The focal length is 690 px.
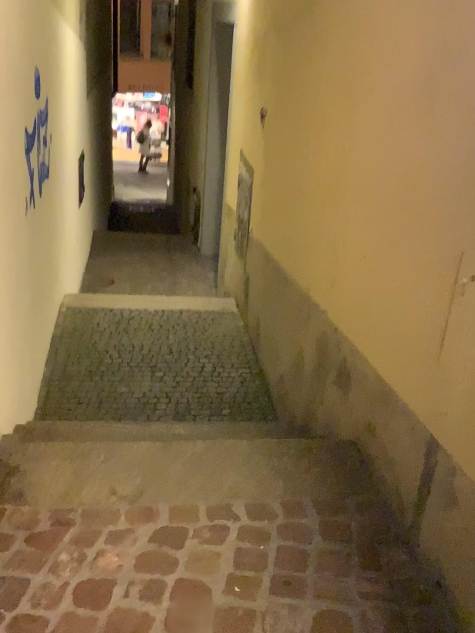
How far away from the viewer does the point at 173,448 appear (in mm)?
2407

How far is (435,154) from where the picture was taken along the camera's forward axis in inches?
70.5

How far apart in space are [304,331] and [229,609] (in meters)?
1.74

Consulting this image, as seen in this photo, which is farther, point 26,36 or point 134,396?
point 134,396

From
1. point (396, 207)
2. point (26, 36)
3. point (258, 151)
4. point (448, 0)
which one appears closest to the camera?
point (448, 0)

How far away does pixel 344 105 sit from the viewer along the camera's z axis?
2.63m

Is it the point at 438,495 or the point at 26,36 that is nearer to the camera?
the point at 438,495

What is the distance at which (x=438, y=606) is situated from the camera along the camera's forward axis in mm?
1665

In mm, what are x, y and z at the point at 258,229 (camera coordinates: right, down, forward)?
(140, -569, 4565)

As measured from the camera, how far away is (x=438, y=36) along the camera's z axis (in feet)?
5.82

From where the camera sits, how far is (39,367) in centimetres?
385

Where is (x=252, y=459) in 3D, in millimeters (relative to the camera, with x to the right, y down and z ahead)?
(50, 483, 2346)

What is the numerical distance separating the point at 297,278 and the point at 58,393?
5.16ft

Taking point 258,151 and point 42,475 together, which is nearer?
point 42,475

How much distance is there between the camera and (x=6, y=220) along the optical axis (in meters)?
2.65

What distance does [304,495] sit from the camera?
2.13m

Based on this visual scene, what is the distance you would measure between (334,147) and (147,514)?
1.61 meters

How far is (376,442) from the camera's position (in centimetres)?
221

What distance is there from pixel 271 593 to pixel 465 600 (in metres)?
0.46

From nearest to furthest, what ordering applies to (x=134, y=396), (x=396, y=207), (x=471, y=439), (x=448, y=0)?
1. (x=471, y=439)
2. (x=448, y=0)
3. (x=396, y=207)
4. (x=134, y=396)

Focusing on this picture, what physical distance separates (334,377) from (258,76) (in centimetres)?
277

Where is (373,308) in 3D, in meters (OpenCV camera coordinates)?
(0.45, -0.03, 2.29)

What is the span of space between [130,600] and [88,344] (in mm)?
3277
